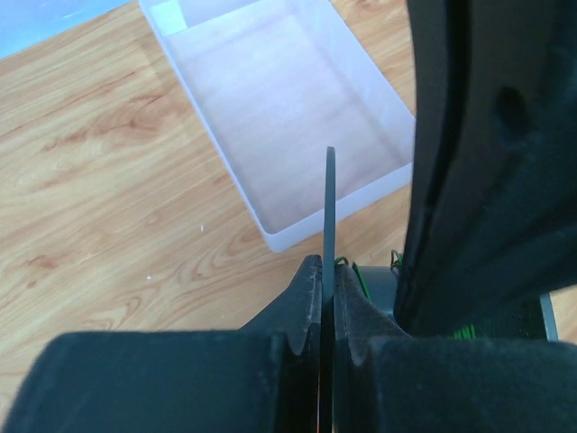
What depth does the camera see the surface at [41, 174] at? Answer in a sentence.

The distance between the camera and the surface at [41, 174] comes out to 16.2 in.

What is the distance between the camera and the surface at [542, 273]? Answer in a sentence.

The distance between the lens and the surface at [542, 273] is 3.7 in.

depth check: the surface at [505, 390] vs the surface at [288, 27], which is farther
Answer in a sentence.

From the camera's viewpoint, the farther of the surface at [505, 390] and the surface at [288, 27] is the surface at [288, 27].

